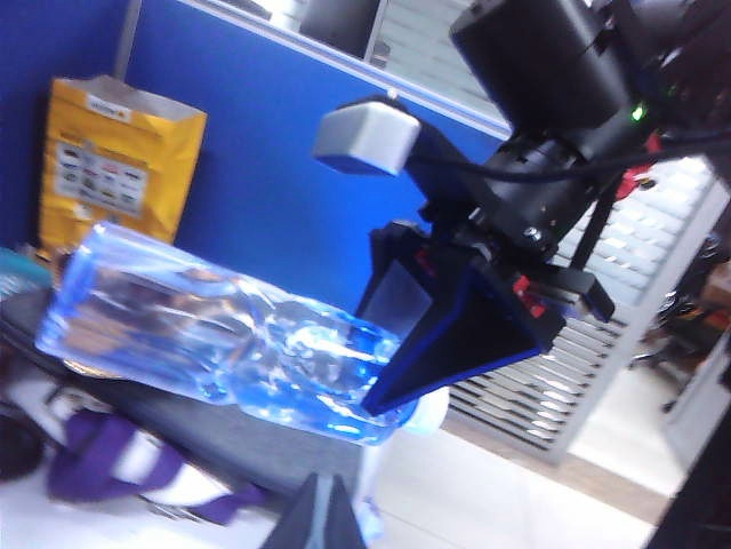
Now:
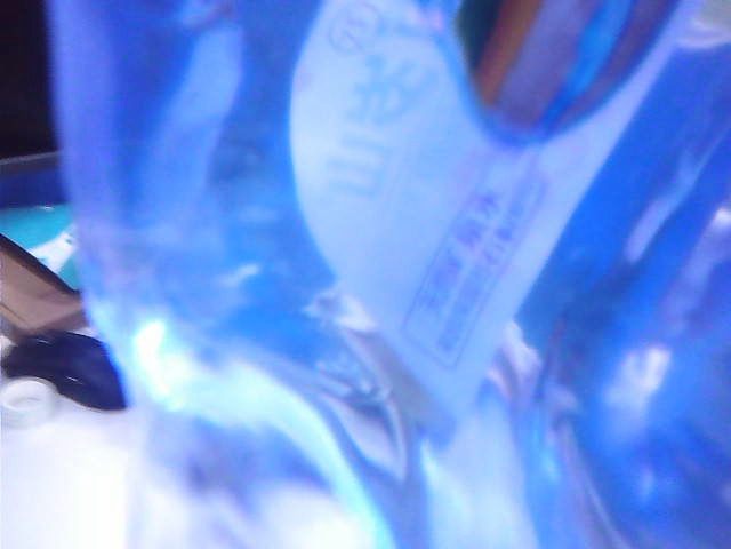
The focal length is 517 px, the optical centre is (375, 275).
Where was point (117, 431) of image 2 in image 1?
[26, 493]
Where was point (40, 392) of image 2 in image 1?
out of view
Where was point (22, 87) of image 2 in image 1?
out of view
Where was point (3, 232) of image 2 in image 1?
out of view
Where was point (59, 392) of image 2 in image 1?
out of view
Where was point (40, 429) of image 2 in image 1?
out of view
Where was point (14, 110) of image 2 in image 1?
out of view
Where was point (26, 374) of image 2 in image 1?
out of view
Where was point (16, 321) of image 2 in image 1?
out of view
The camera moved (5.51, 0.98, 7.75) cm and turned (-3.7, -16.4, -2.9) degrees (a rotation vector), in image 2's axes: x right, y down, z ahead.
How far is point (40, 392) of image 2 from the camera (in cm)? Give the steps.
In image 1: out of view, so can't triangulate
Depth by eye: about 45.5 cm
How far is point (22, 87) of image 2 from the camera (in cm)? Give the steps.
In image 1: out of view, so can't triangulate
Depth by eye: about 44.2 cm
